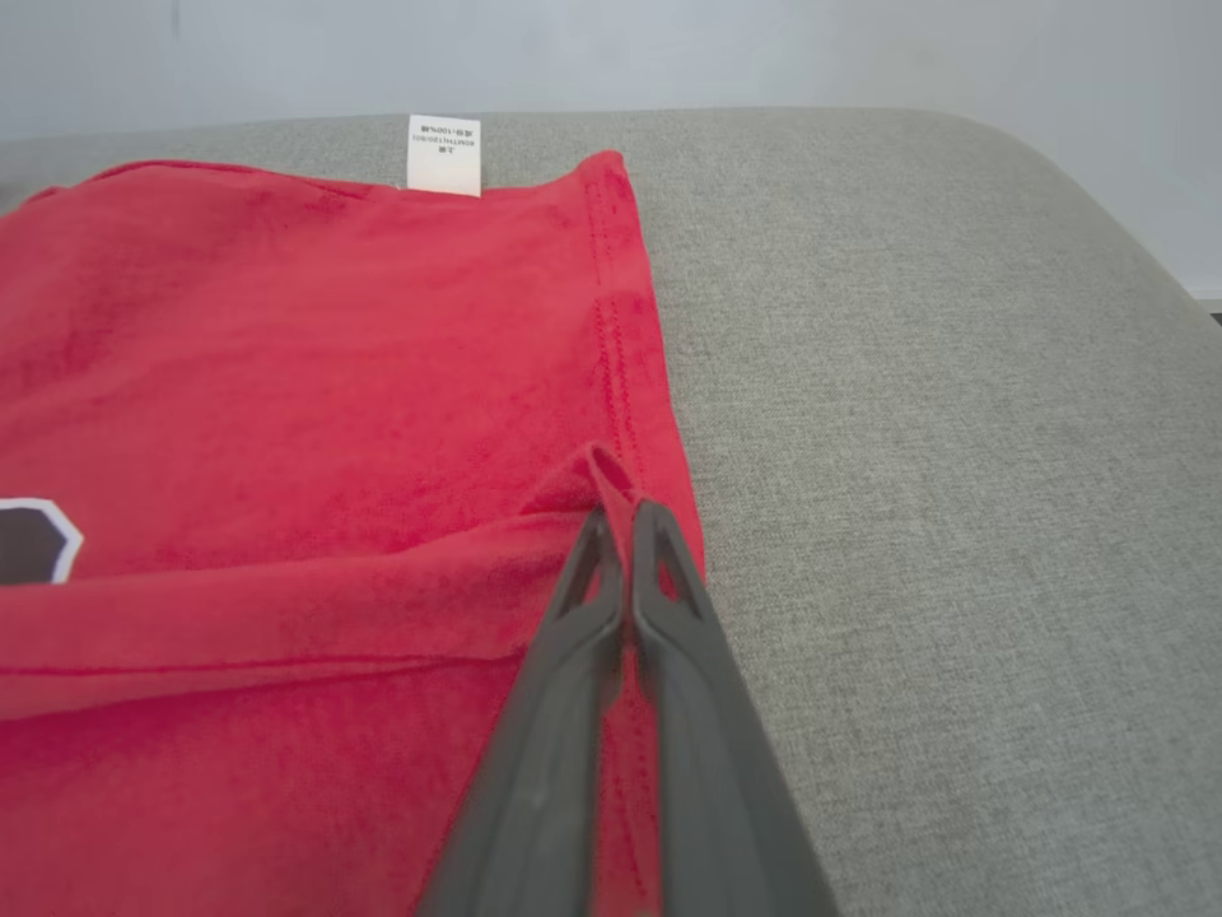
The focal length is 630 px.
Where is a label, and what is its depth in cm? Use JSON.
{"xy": [446, 157], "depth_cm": 22.4}
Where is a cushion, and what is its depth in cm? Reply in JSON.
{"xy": [980, 446], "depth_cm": 18.5}
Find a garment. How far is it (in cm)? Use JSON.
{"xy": [219, 355], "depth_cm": 17.5}
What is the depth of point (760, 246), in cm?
23.0
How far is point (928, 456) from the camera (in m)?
0.18
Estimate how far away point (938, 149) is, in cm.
30.5
